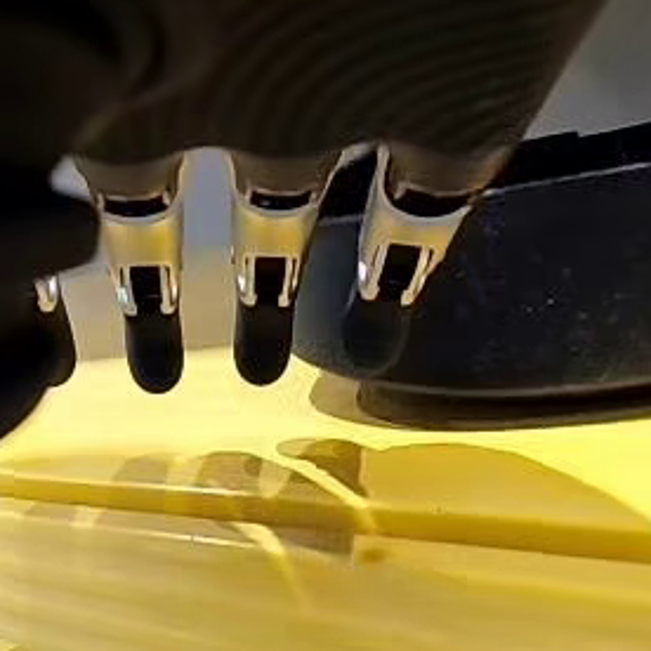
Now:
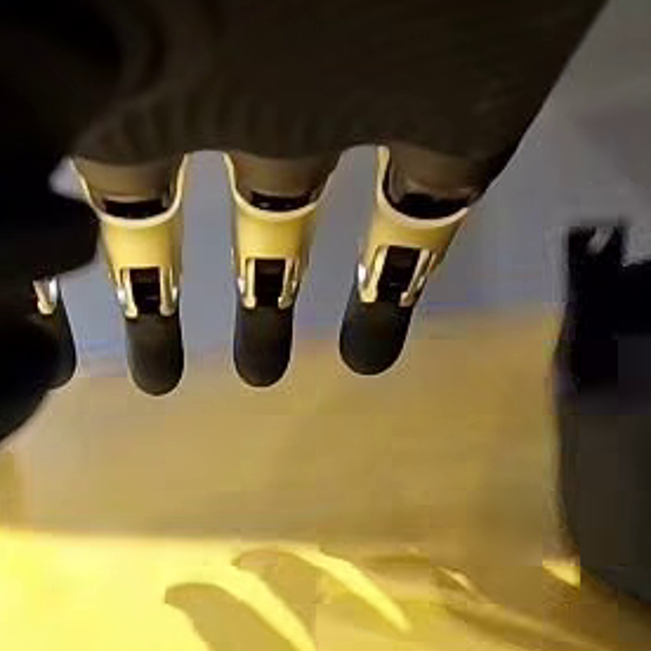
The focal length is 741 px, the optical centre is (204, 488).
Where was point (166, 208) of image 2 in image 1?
on the gripper
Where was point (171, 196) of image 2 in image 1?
on the gripper
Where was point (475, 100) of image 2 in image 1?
on the gripper
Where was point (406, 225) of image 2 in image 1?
on the gripper
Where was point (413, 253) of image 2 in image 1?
on the gripper
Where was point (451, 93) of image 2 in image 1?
on the gripper
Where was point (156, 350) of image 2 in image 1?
on the gripper
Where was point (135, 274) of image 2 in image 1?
on the gripper
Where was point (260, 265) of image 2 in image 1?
on the gripper
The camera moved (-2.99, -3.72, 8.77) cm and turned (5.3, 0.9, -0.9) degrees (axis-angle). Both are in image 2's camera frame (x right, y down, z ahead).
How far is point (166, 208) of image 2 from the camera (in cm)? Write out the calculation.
Match in image 1: it moves with the camera, so can't triangulate
Depth ≈ 13.8 cm
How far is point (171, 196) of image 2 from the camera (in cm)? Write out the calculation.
Match in image 1: it moves with the camera, so can't triangulate
Depth ≈ 13.6 cm
